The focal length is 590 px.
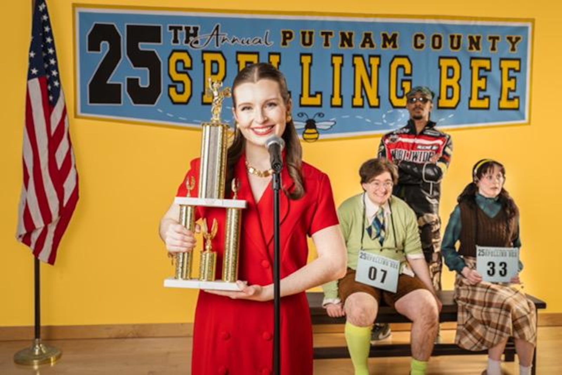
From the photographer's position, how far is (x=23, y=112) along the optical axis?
4.05 meters

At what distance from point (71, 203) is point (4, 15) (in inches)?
53.8

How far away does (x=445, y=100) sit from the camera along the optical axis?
433 cm

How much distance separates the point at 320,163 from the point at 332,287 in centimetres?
117

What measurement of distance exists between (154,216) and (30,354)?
1173 millimetres

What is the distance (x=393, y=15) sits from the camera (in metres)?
4.25

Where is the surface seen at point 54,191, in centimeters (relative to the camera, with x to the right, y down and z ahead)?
(-144, 2, 376)

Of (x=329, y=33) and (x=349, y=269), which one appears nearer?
(x=349, y=269)

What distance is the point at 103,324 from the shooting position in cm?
419

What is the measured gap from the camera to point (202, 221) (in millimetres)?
1644

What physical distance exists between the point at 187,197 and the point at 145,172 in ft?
8.74

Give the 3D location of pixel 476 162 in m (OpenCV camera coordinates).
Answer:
(1.43, -0.18, 4.34)

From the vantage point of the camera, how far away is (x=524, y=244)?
4445 millimetres

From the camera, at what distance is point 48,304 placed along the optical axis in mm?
4137

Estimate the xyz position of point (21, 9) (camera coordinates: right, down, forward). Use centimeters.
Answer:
(-174, -120, 399)

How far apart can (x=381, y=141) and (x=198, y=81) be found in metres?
1.35

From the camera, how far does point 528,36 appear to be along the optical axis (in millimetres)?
4367

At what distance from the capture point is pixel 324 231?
1.64 m

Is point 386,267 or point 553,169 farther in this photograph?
point 553,169

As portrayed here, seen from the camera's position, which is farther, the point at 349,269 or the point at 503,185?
the point at 503,185

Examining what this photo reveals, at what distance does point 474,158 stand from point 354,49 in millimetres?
1188
